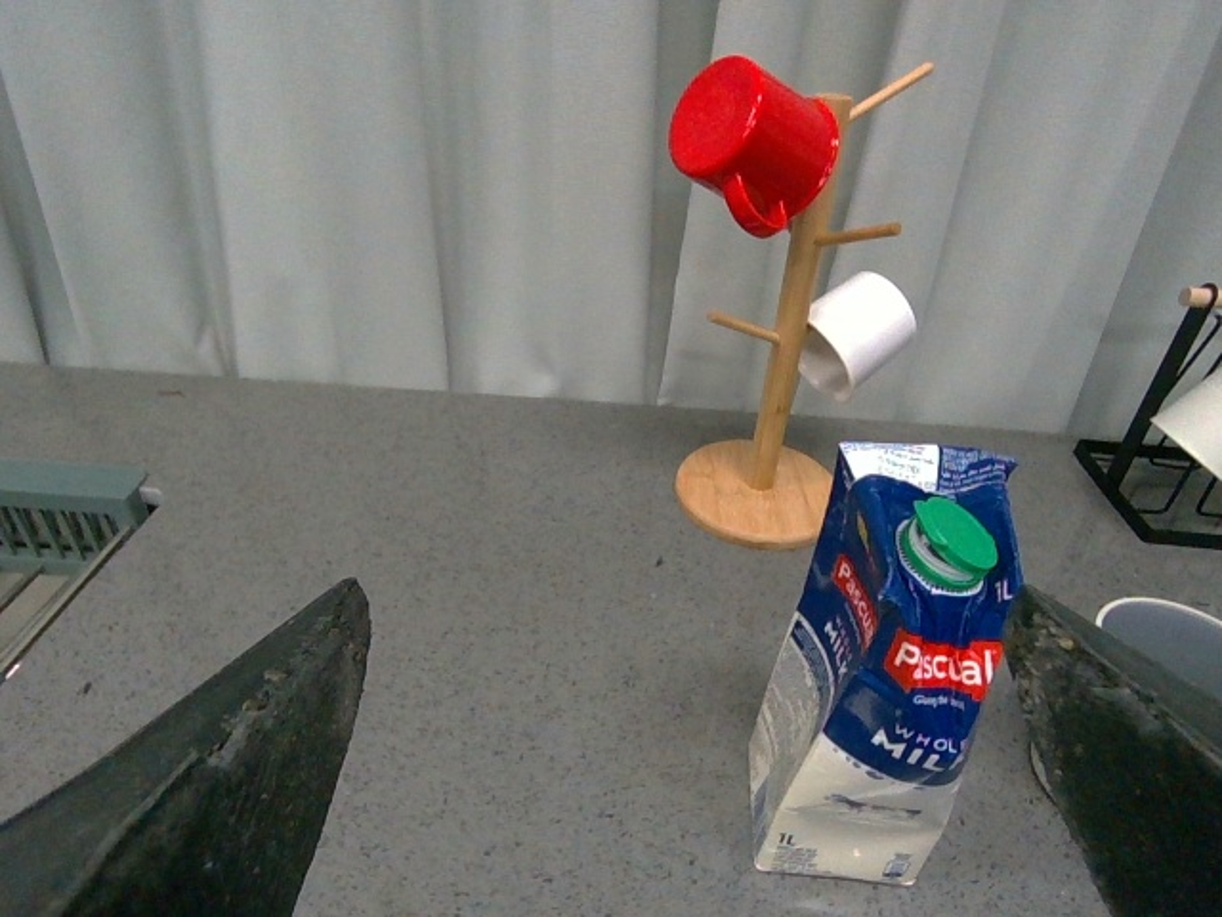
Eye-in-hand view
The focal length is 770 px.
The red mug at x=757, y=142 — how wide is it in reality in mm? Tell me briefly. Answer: I'd say 66 mm.
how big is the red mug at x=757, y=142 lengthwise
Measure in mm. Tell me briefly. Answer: I'd say 94 mm.
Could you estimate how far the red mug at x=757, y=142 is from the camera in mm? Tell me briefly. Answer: It's 396 mm away.
